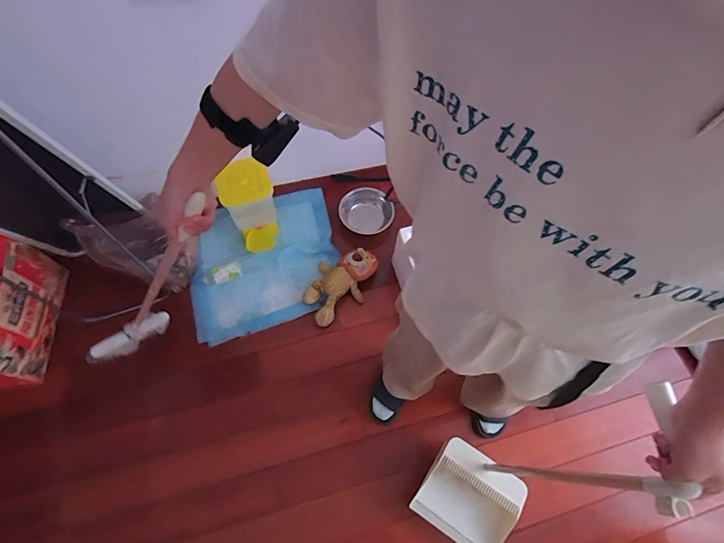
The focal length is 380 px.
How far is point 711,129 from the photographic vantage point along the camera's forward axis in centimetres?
15.5

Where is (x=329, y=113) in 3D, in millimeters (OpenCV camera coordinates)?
(-32, -155, 373)

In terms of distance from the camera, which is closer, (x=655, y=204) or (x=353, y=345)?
(x=655, y=204)

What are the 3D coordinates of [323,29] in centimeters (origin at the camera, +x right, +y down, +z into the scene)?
(-2.7, -16.9, 26.5)

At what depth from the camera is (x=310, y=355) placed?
1306 millimetres

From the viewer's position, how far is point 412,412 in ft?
4.097

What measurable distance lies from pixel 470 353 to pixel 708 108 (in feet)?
1.196

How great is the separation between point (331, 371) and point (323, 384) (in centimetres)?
5.0

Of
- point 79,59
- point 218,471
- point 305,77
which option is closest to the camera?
point 305,77

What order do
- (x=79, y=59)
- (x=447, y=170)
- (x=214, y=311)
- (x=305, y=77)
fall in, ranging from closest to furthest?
(x=447, y=170) < (x=305, y=77) < (x=79, y=59) < (x=214, y=311)

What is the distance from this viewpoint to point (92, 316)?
1384 mm

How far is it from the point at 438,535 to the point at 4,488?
1352mm

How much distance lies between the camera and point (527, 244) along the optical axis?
25.3 cm

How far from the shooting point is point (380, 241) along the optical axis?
58.90 inches

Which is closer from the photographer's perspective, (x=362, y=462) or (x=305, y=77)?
(x=305, y=77)

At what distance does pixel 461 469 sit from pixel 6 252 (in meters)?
1.488

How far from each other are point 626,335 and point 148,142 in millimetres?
1440

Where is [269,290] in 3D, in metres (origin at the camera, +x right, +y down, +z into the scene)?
(-0.341, 0.070, 1.393)

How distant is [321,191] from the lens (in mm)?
1553

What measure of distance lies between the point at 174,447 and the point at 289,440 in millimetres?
354

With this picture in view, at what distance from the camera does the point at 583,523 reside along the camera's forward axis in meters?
1.192

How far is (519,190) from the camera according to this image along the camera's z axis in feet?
0.755

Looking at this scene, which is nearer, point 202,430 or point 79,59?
point 79,59
